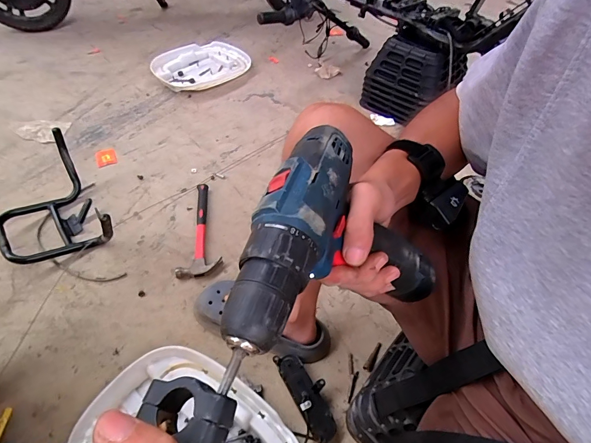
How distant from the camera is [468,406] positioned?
0.34m

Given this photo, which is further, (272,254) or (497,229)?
(497,229)

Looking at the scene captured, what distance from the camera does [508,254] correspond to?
0.967 feet

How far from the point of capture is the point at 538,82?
0.25 m

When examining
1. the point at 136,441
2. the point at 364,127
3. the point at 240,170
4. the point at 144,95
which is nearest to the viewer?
the point at 136,441

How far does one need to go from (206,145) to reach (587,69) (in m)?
0.93

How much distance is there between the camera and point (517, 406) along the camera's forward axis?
11.98 inches

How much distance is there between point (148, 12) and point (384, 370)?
177.6 centimetres

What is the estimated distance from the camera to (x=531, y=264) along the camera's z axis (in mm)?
282

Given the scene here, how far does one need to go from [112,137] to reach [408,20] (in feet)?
3.18

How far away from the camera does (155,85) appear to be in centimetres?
117.9

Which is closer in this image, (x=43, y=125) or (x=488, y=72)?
(x=488, y=72)

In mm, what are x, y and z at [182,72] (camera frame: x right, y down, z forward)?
(-417, -546, 1236)

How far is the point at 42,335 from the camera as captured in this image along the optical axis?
2.126ft

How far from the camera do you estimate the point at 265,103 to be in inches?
46.69

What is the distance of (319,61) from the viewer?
4.539 ft

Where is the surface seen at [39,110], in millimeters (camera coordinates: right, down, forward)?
(-795, -345, 1046)

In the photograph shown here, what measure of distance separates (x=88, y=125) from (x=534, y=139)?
114.6 cm

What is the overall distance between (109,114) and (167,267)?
617 mm

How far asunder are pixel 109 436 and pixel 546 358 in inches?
12.00

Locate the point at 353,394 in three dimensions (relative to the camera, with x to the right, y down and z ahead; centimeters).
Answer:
(10.7, 31.6, 61.7)

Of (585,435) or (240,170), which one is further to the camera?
(240,170)

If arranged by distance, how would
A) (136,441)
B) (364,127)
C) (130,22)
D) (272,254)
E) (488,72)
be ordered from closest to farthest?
(136,441) < (272,254) < (488,72) < (364,127) < (130,22)
